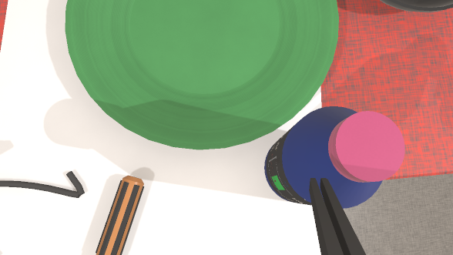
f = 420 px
Prompt: How far is the screwdriver located at (119, 223) from my fingertips?
[A] 20.5 centimeters
[B] 68.6 centimeters
[C] 37.5 centimeters
Response: A

Prompt: Verify: TCP axis passes within 3.4 centimeters of the bottle located at (348, 149).
[A] No
[B] Yes
Response: B

Prompt: Sideways, where's the plate located at (202, 23) compared to the fingertips?
[A] 5.7 centimeters right
[B] 5.7 centimeters left
Response: B

Prompt: The point at (348, 90), left of the hand or right of it?
[A] left
[B] right
Response: B

Prompt: What up/down adjustment of the end effector, in its own frame, centers it on the plate located at (202, 23) (centimetres)?
Response: 0.3 centimeters up

Prompt: Give me the side offset to the point at (59, 18), measured from the fingertips.
[A] 18.2 centimeters left
[B] 18.2 centimeters right
Response: A

Prompt: Where does the point at (320, 115) sit laterally compared with the fingertips (centimetres)?
Response: 1.5 centimeters right

Prompt: How far must you still advance to be level with the bottle located at (348, 149) (centimetres)?
Response: 1.5 centimeters

